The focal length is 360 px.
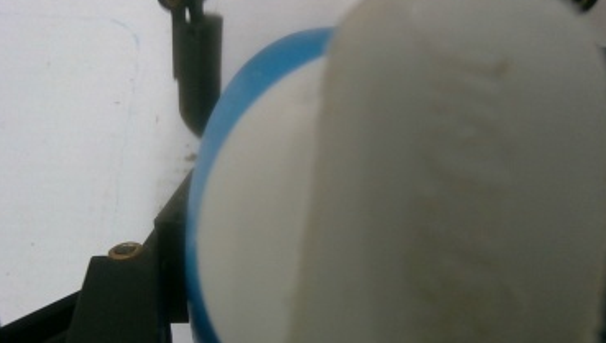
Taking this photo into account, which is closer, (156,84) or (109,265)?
(109,265)

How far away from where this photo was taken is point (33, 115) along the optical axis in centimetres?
30.2

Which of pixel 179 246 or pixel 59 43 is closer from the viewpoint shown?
pixel 179 246

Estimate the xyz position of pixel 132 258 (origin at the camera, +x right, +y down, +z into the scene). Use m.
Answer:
(-0.036, 0.019, 0.074)

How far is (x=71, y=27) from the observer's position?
31.0cm

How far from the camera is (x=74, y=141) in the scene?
29.8 cm

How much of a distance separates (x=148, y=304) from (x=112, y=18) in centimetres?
32.9

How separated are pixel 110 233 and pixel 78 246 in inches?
1.19

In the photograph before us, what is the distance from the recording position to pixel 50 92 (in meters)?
0.304

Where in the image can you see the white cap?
[465,189]

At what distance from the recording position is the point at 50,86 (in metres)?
0.304

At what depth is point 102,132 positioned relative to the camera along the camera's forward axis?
0.299m

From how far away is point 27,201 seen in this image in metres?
0.294

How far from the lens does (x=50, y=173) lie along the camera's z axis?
0.296 metres

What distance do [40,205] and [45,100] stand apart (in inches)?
3.64

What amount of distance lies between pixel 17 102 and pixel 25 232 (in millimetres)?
115

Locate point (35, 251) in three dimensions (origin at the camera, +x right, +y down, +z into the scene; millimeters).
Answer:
(-226, 68, 289)

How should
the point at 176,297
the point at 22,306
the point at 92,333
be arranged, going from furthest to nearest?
the point at 22,306 > the point at 176,297 > the point at 92,333
